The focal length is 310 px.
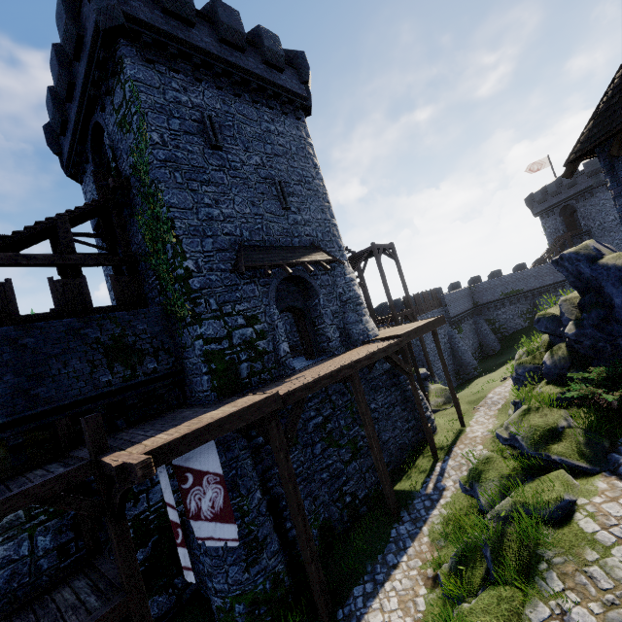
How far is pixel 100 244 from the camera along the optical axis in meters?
17.3

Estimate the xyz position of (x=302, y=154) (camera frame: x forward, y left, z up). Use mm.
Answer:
(17266, 459, 8714)

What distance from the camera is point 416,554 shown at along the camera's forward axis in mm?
9414

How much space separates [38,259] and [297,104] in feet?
48.3

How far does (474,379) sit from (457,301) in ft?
30.5

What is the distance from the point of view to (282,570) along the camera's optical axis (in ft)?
30.4

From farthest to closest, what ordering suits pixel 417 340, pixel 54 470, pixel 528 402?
1. pixel 417 340
2. pixel 528 402
3. pixel 54 470

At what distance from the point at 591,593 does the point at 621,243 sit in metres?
46.0

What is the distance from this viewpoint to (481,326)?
38.1 metres

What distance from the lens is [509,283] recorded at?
39.1 meters

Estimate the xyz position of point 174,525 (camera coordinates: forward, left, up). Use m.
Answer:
(6.42, 2.82, -4.43)

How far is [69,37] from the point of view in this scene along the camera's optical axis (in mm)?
12570

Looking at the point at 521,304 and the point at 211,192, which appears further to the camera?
the point at 521,304

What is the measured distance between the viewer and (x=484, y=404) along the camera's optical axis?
19.0m

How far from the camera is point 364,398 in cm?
1160

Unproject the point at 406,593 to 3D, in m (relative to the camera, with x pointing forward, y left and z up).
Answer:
(8.23, -2.53, -7.47)

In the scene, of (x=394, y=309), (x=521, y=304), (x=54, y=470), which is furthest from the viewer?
(x=521, y=304)

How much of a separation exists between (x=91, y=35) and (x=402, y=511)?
2124cm

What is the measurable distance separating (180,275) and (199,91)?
8.45 metres

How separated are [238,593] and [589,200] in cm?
5123

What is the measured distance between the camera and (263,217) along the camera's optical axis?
1417 cm

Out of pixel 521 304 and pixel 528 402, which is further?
pixel 521 304

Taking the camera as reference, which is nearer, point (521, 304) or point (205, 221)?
point (205, 221)
